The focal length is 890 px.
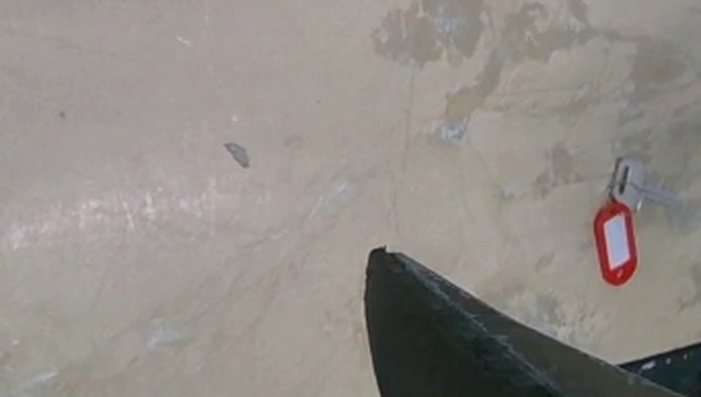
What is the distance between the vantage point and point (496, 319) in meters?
0.115

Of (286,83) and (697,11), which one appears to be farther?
(697,11)

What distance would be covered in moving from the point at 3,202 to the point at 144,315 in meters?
0.078

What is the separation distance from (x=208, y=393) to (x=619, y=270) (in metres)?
0.242

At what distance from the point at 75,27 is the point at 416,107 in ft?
0.539

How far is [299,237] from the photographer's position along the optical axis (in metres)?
0.388

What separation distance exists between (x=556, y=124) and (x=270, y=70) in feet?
0.545

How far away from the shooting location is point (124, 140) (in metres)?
0.329

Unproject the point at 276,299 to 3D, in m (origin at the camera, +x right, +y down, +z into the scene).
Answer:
(-0.033, 0.043, 0.388)

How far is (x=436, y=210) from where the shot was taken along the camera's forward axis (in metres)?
0.430

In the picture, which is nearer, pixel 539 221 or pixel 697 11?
pixel 539 221

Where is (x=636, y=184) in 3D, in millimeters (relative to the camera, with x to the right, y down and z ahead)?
(145, -9, 505)

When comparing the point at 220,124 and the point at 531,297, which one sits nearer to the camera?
the point at 220,124

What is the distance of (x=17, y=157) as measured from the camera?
0.306 meters

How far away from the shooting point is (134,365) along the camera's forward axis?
35.5 centimetres

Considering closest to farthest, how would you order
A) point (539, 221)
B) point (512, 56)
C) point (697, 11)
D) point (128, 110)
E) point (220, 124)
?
point (128, 110) < point (220, 124) < point (512, 56) < point (539, 221) < point (697, 11)

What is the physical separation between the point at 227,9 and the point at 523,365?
0.267 metres

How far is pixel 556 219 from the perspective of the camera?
47.7 cm

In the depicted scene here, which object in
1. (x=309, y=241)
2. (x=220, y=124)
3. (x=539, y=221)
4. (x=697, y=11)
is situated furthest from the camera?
(x=697, y=11)

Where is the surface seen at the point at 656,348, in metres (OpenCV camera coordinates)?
(0.165, 0.082, 0.549)

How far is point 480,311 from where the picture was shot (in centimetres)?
11.7

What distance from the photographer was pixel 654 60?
493 mm
